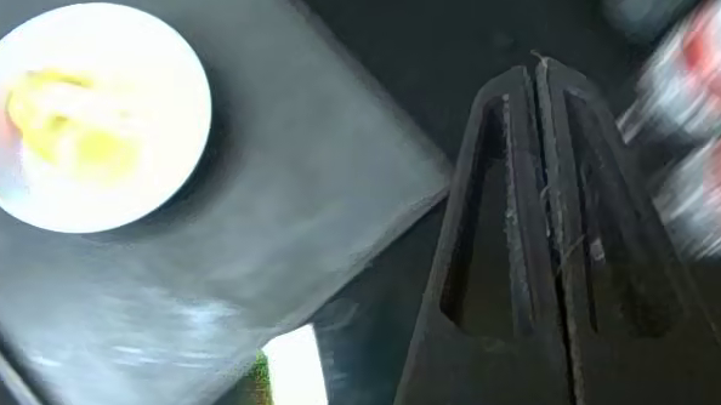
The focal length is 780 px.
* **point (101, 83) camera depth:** 45.3 centimetres
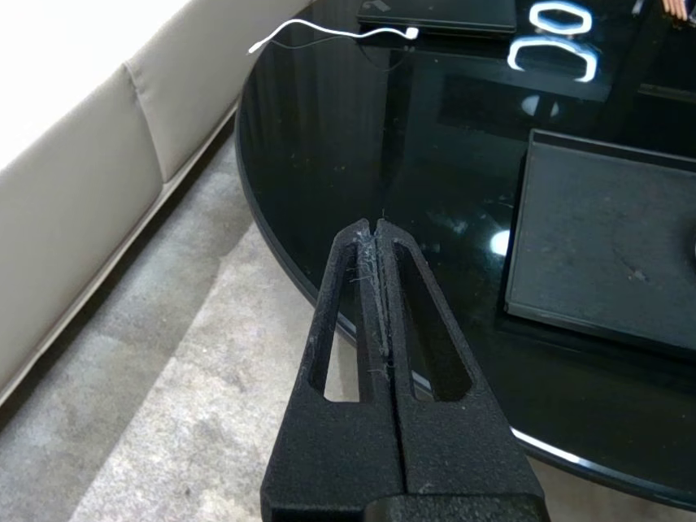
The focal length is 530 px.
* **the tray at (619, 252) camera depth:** 49.4 centimetres
